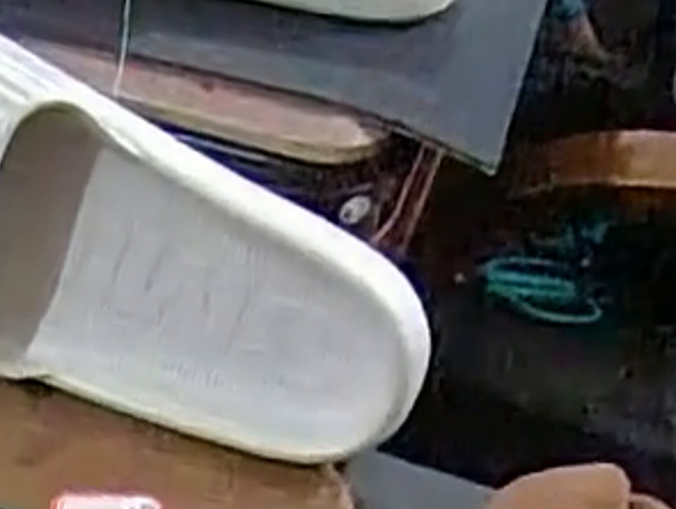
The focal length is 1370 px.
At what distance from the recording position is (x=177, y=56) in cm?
50.4

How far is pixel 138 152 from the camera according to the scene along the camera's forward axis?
1.535 feet

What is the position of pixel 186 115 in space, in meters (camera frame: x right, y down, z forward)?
(-0.054, -0.050, 0.488)

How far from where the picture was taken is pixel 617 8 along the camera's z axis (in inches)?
40.23

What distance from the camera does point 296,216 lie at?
1.550ft

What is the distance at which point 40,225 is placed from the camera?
1.517ft

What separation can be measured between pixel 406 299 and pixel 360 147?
0.057 m

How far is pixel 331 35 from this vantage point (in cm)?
51.4

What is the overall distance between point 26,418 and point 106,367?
0.034m

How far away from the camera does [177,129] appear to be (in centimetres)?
48.7

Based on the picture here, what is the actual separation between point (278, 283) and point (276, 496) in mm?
75

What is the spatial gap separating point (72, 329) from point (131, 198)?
0.175 feet

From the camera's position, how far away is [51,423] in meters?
0.485

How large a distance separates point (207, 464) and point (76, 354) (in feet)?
0.197

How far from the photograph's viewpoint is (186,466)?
0.486 metres

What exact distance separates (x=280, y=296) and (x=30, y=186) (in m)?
0.092

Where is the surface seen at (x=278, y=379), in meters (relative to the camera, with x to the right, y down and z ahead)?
(-0.021, 0.043, 0.478)

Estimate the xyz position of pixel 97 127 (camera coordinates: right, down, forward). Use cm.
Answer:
(-8.0, -4.2, 45.3)
